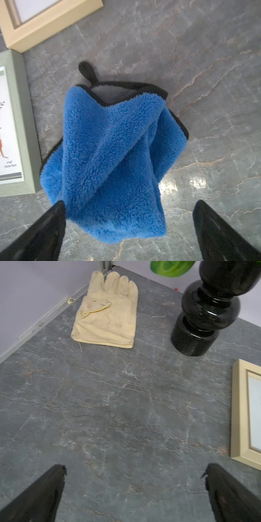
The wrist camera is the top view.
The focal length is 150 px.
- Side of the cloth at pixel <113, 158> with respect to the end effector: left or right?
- Measured against the claw, the cloth at pixel <113, 158> lies left.
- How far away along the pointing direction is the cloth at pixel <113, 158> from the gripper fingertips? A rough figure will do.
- Depth-wise, along the approach, the cloth at pixel <113, 158> lies in front of the fingers by 0.03m.
